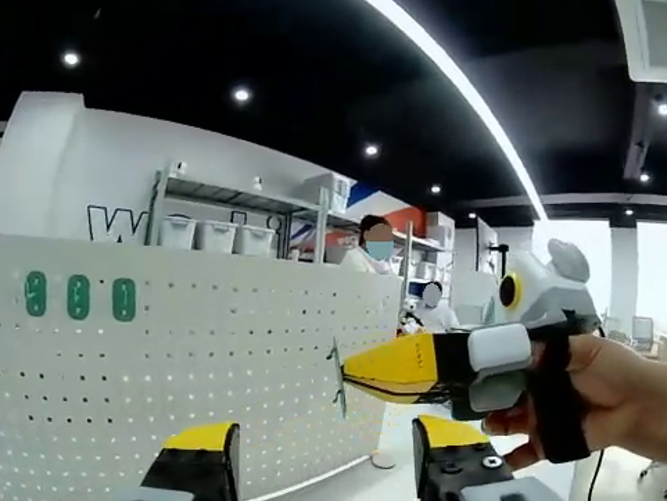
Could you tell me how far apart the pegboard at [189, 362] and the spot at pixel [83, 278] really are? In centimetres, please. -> My estimate is 14.9 centimetres.
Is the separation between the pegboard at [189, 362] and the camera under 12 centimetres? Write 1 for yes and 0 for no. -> 0
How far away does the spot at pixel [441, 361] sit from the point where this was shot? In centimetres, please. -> Around 12.9 centimetres.
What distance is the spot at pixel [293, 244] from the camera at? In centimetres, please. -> About 324.9 centimetres.
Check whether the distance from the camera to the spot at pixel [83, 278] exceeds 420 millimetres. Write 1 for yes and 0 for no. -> 0
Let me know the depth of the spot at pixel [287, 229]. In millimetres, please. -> About 3207 millimetres.
